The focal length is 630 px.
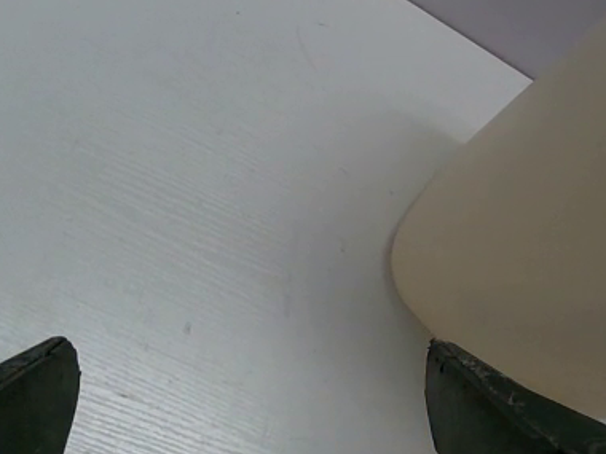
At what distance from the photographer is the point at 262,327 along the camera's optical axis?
0.363 meters

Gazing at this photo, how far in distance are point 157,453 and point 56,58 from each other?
242 millimetres

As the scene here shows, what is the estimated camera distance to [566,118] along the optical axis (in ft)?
0.956

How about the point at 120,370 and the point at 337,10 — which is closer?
the point at 120,370

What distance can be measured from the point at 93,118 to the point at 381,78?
0.227 metres

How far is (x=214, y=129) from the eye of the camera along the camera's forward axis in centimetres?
40.8

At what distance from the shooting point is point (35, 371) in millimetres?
118

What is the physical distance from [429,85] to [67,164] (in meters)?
0.296

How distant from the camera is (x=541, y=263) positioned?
30.8 cm

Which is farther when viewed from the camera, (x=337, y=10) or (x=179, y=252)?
(x=337, y=10)

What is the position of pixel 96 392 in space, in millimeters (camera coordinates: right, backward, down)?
(-105, -307, 84)

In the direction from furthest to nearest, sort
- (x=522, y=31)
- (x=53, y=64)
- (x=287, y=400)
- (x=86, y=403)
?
(x=522, y=31), (x=53, y=64), (x=287, y=400), (x=86, y=403)

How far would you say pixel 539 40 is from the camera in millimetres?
550

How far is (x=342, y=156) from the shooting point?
44.5 centimetres

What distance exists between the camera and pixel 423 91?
1.674 feet

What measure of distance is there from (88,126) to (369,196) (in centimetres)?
19.0

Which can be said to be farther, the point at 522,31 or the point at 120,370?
the point at 522,31

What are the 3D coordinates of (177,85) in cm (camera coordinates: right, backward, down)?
(-8.1, -41.1, -9.1)

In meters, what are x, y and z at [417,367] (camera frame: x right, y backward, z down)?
(0.072, -0.397, 0.090)

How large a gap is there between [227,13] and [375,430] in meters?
0.303

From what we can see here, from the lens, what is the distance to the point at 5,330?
30.1 centimetres

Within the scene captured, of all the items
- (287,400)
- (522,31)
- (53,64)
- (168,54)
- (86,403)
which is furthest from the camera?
(522,31)

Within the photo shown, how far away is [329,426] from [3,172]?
230mm
